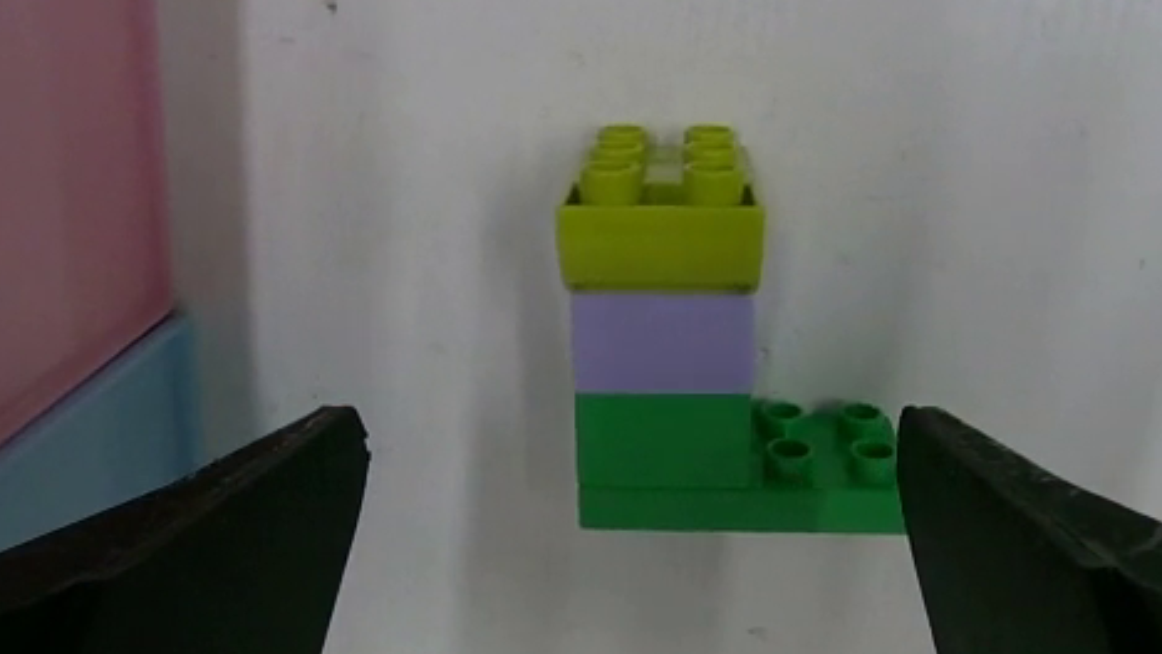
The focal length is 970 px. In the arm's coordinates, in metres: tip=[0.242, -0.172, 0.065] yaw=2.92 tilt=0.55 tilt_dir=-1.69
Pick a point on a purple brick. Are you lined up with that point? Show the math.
Purple brick: at (635, 340)
Spot straight below the gripper: (633, 384)
Error right in the image ≈ 0.000 m
Error up in the image ≈ 0.008 m
Image right, in the arm's axes = (cos(yaw), sin(yaw)) = (cos(2.92), sin(2.92)) = (-0.976, 0.220)
Image up, in the arm's axes = (-sin(yaw), cos(yaw)) = (-0.220, -0.976)
Move = error right · image right + error up · image up = 0.000 · (-0.976, 0.220) + 0.008 · (-0.220, -0.976) = (-0.002, -0.008) m
Goal = tip + move = (0.242, -0.172) + (-0.002, -0.008) = (0.240, -0.180) m
Length of the move = √((-0.002)² + (-0.008)²) = 0.008 m
Lined up (within 0.02 m)? 0.008 < 0.02, so yes
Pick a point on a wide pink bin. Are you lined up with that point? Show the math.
Wide pink bin: at (13, 167)
Spot straight below the gripper: (633, 384)
Error right in the image ≈ -0.093 m
Error up in the image ≈ 0.040 m
Image right, in the arm's axes = (cos(yaw), sin(yaw)) = (cos(2.92), sin(2.92)) = (-0.976, 0.220)
Image up, in the arm's axes = (-sin(yaw), cos(yaw)) = (-0.220, -0.976)
Move = error right · image right + error up · image up = -0.093 · (-0.976, 0.220) + 0.040 · (-0.220, -0.976) = (0.082, -0.059) m
Goal = tip + move = (0.242, -0.172) + (0.082, -0.059) = (0.324, -0.231) m
Length of the move = √(0.082² + (-0.059)²) = 0.101 m
Lined up (within 0.02 m)? 0.101 ≥ 0.02, so no
